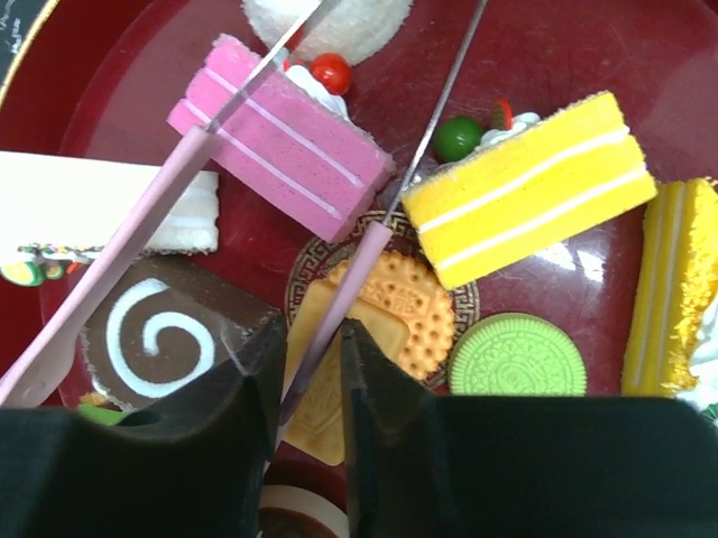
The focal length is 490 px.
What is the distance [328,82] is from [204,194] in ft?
0.194

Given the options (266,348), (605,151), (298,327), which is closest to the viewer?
(266,348)

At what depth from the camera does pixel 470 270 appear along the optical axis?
143mm

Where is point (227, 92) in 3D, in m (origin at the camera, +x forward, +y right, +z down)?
(0.145, -0.040, -0.053)

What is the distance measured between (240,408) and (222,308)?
75 millimetres

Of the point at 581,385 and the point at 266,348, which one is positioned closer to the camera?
the point at 266,348

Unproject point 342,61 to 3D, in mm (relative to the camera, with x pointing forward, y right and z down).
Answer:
(151, -5, -64)

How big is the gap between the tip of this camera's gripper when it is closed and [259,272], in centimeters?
4.3

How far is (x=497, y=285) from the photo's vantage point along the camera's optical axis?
6.70 inches

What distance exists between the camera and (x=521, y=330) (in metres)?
0.162

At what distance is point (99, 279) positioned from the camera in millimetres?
135

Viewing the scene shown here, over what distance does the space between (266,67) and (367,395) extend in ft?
0.349

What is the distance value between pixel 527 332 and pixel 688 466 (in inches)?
5.26

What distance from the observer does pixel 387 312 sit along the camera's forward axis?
0.159 meters

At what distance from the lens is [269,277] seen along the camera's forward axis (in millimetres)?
180

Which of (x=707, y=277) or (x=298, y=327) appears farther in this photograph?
(x=298, y=327)

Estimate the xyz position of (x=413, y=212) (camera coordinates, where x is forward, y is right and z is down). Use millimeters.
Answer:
(142, 16, -16)

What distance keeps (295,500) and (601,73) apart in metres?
0.178

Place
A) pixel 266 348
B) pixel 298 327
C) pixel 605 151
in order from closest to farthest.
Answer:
1. pixel 266 348
2. pixel 605 151
3. pixel 298 327

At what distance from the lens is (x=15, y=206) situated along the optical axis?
0.472 feet

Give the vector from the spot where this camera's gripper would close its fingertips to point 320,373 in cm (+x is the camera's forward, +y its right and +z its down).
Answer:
(1.3, 0.2, 1.6)

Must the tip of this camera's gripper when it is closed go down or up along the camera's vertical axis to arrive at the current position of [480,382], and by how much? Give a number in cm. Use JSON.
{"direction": "down", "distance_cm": 1.9}

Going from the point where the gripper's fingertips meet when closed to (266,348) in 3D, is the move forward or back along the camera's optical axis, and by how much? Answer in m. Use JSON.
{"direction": "back", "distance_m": 0.036}

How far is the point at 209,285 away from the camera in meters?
0.161

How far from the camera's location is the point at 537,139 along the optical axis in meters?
0.136

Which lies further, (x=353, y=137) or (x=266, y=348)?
(x=353, y=137)

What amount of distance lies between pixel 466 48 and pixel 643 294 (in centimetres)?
9.7
